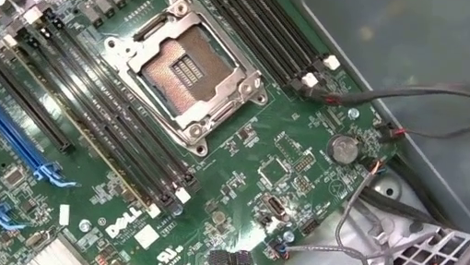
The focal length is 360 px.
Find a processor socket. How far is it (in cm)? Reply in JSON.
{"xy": [187, 72], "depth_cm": 25.2}
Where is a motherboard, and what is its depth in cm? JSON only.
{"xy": [115, 130], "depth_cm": 24.5}
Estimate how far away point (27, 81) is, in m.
0.241
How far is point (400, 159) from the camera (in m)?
0.284
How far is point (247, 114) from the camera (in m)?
0.257
